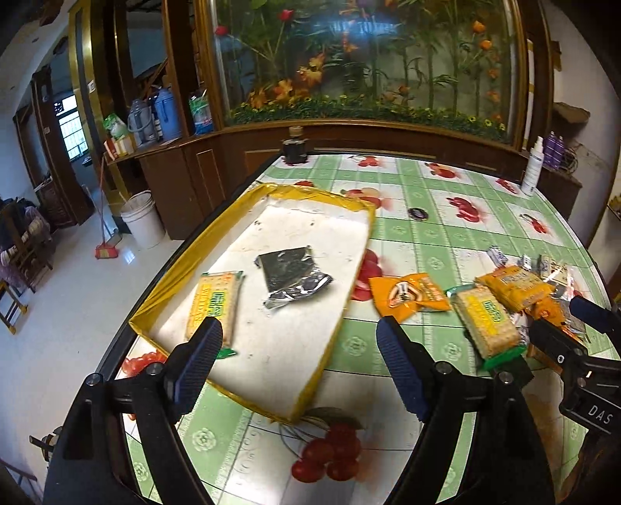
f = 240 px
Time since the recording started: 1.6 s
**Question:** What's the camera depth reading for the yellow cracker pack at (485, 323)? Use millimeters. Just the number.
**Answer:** 174

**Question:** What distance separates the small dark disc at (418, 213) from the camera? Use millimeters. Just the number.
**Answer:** 361

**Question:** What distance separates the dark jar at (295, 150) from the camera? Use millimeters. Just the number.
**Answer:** 551

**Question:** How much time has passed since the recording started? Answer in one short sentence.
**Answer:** 1.6 seconds have passed since the recording started.

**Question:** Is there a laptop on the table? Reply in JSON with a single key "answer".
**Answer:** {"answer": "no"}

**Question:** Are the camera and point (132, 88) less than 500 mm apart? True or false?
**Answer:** False.

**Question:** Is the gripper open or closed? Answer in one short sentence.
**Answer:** The gripper is open.

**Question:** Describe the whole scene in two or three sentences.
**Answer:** A table covered with a green and white fruit-print cloth holds a shallow white tray with yellow edges and a number of snack packets, some inside the tray and some beside it. Black gripper parts reach in from the bottom of the view. Behind the table is a wooden-framed panel showing plants and flowers, and a broom and a white bucket stand on the floor to the left.

